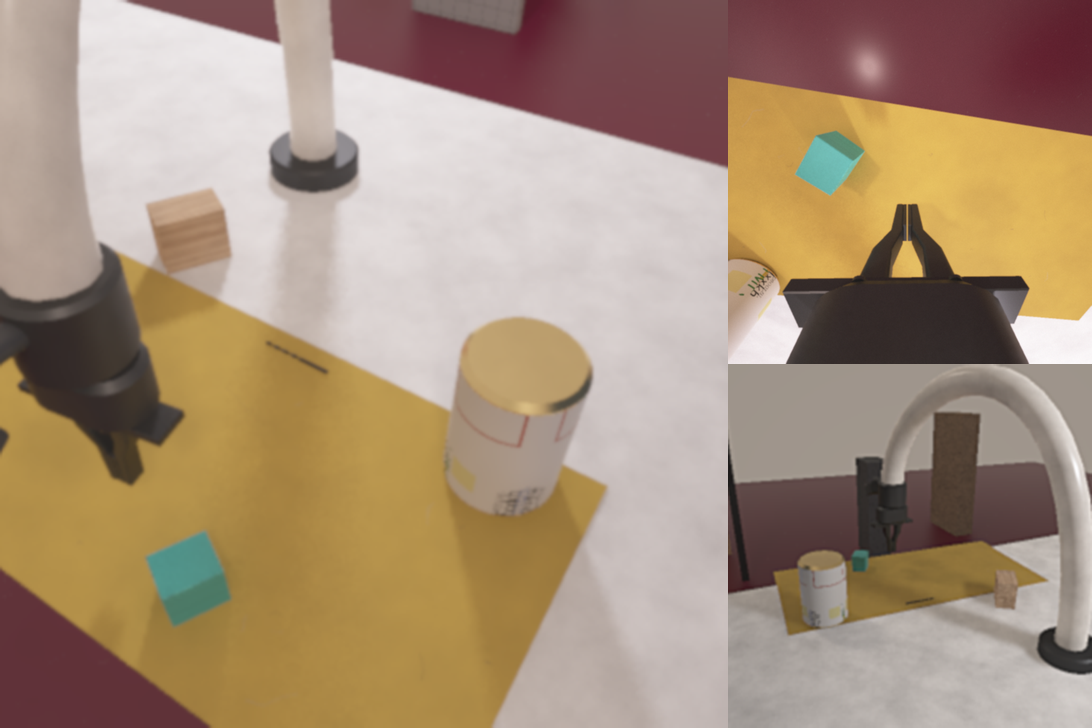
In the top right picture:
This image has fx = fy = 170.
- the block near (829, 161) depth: 119 millimeters
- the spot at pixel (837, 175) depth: 123 millimeters
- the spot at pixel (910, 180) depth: 163 millimeters
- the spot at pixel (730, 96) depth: 134 millimeters
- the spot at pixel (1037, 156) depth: 155 millimeters
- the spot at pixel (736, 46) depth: 630 millimeters
